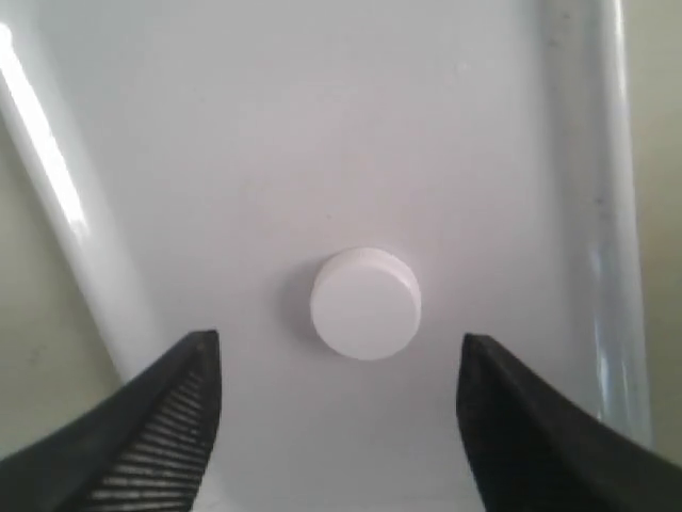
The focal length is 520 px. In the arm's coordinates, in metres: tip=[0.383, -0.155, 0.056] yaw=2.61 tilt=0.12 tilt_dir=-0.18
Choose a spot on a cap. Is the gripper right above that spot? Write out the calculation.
Cap: at (367, 303)
Where the gripper would land: (365, 251)
Offset right in the picture ≈ 0.002 m
Offset up in the picture ≈ -0.016 m
Picture right, in the arm's axes = (cos(yaw), sin(yaw)) = (cos(2.61), sin(2.61)) = (-0.862, 0.507)
Picture up, in the arm's axes = (-sin(yaw), cos(yaw)) = (-0.507, -0.862)
Move = offset right * picture right + offset up * picture up = 0.002 * (-0.862, 0.507) + (-0.016) * (-0.507, -0.862) = (0.006, 0.015) m
New position = tip + move = (0.383, -0.155) + (0.006, 0.015) = (0.389, -0.140) m
Length of the move = sqrt(0.006^2 + 0.015^2) = 0.016 m
Lined up (within 0.02 m)? 0.016 < 0.02, so yes
